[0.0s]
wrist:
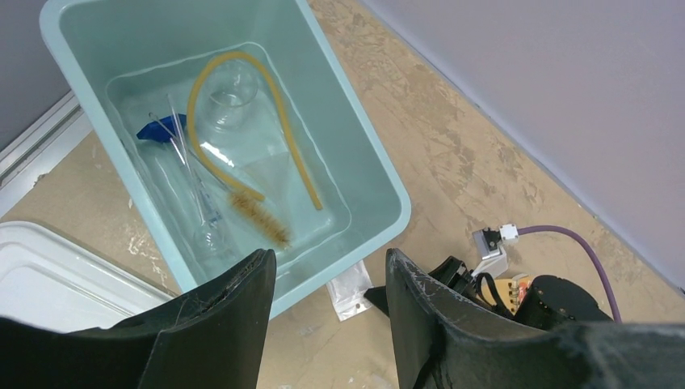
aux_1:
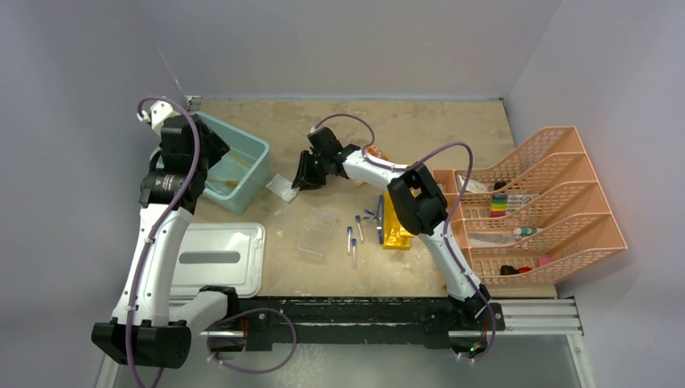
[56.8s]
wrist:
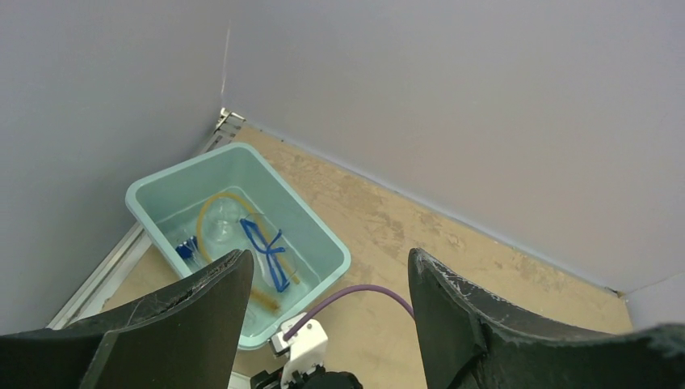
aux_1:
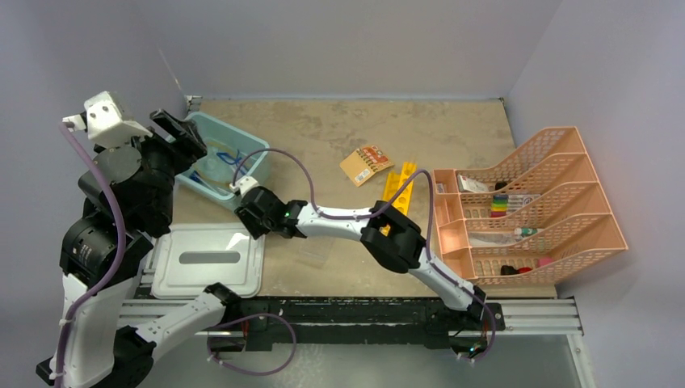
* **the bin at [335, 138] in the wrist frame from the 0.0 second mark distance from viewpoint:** 15.2 inches
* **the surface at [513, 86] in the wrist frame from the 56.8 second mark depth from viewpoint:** 24.3 inches
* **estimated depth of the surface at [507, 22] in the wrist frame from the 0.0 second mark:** 18.9 inches
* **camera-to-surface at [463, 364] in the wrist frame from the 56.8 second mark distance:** 3.2 inches
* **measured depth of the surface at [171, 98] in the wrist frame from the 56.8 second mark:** 23.1 inches
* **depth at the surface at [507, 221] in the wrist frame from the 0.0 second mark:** 23.1 inches
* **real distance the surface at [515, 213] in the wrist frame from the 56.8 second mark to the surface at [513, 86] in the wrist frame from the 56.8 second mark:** 13.4 inches
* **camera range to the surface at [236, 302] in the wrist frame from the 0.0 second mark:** 3.6 inches
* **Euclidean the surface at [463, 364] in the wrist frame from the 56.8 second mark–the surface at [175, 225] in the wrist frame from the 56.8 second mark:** 24.0 inches
